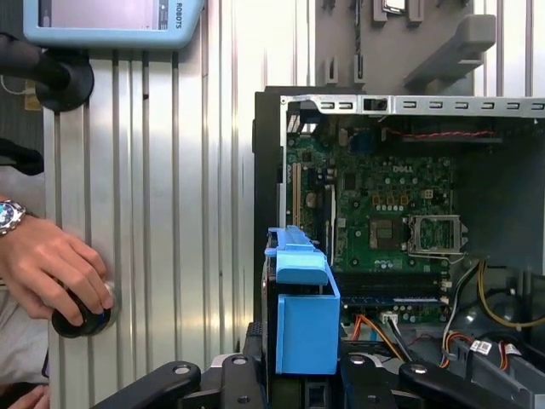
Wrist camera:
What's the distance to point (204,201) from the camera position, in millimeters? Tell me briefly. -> The camera sees point (204,201) at a depth of 455 mm.
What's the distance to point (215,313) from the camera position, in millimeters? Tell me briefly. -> The camera sees point (215,313) at a depth of 458 mm.
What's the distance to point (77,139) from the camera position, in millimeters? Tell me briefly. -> The camera sees point (77,139) at a depth of 452 mm.
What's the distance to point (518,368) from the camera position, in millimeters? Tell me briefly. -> The camera sees point (518,368) at a depth of 368 mm.
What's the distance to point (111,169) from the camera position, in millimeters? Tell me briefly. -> The camera sees point (111,169) at a depth of 453 mm.
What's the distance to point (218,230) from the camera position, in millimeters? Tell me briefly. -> The camera sees point (218,230) at a depth of 456 mm.
